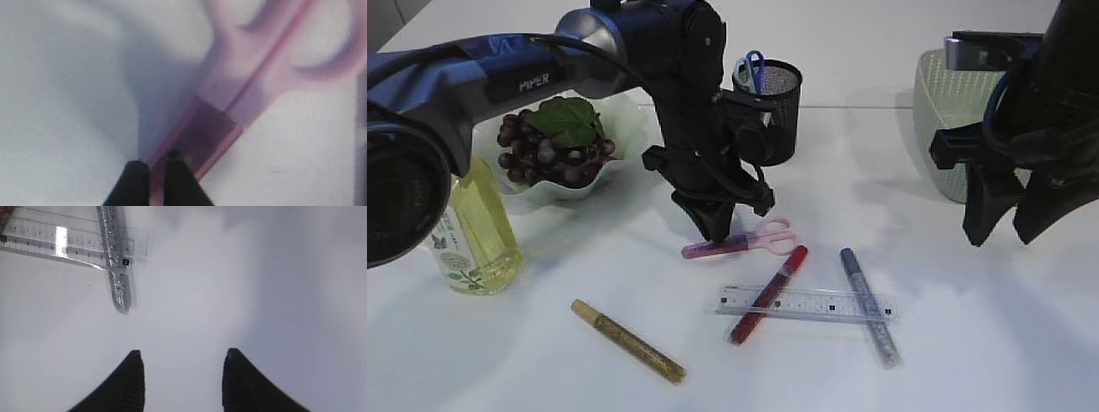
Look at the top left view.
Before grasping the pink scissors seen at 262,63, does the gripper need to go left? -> no
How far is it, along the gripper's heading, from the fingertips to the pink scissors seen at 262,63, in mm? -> 22 millimeters
